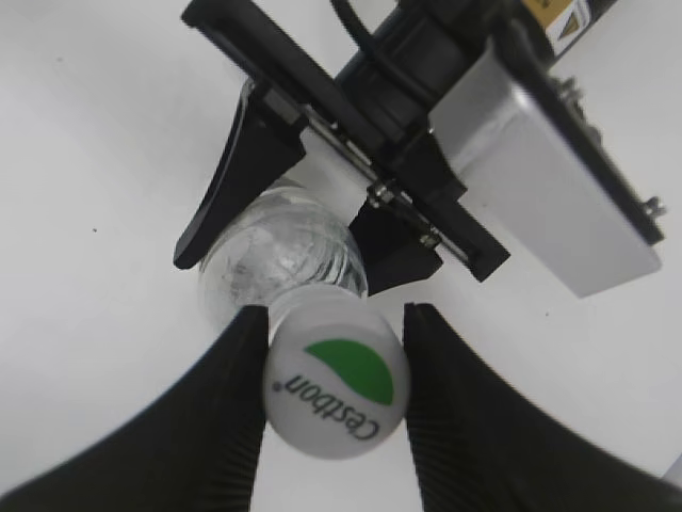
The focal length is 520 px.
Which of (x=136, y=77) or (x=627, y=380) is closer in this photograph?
(x=136, y=77)

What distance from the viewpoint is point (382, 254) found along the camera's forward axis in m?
0.21

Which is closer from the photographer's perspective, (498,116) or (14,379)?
(498,116)

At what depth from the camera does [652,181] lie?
0.35 m

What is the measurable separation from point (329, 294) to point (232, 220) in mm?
84

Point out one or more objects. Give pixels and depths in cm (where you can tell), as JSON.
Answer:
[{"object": "white cap", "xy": [338, 373], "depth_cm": 10.6}, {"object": "clear bottle", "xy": [282, 257]}]

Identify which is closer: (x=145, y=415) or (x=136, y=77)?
(x=145, y=415)

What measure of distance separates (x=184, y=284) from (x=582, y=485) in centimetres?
25.9

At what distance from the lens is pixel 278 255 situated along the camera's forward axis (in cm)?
17.7

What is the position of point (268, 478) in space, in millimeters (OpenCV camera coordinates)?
(-46, 147, 320)

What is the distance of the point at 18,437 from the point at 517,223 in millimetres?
289

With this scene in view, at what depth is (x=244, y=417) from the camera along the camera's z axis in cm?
9.3

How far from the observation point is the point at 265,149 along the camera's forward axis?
0.583 feet

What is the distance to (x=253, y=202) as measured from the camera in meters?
0.20

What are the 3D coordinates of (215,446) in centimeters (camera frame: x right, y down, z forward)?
(-1.8, 2.9, 7.3)

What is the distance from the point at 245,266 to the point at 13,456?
0.21m

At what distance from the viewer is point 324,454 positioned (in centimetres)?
10.9

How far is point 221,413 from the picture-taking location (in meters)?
0.08
